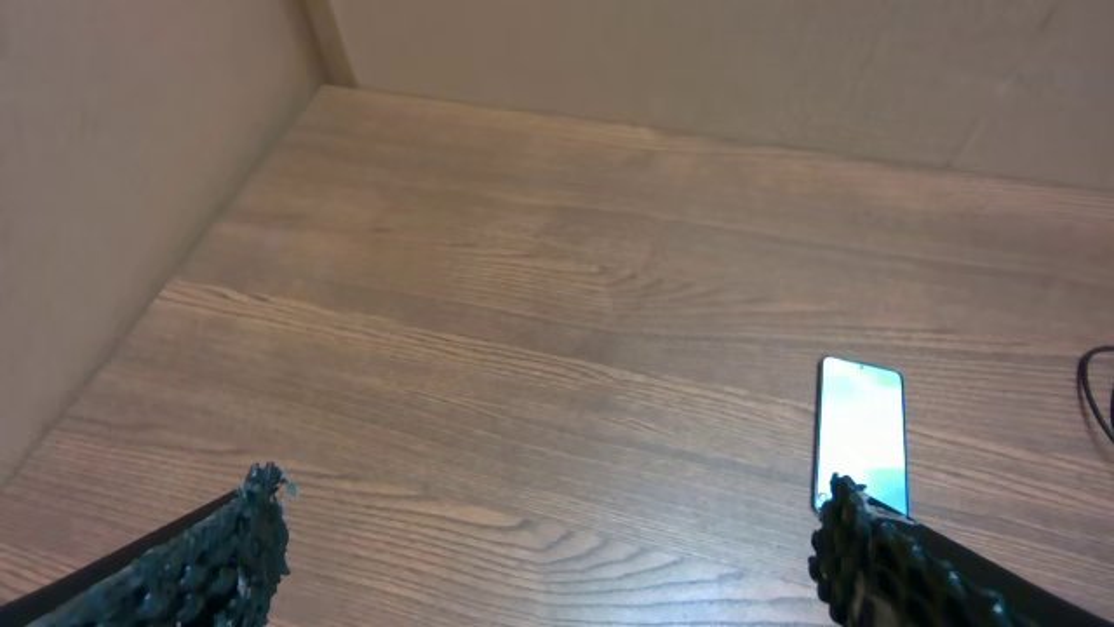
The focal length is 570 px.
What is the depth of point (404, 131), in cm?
77.2
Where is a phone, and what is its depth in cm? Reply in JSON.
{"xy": [860, 394], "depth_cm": 53.5}
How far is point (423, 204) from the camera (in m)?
0.693
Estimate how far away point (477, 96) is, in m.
0.800
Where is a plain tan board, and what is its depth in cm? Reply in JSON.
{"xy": [157, 87], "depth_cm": 59.1}
